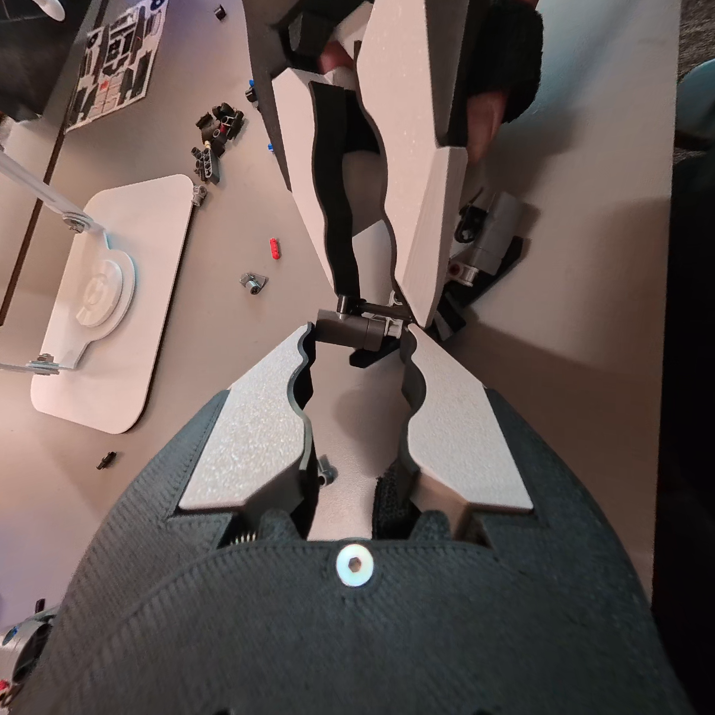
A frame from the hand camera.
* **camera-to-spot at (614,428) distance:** 125 mm.
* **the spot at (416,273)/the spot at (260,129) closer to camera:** The spot at (416,273).
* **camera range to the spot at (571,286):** 140 mm.
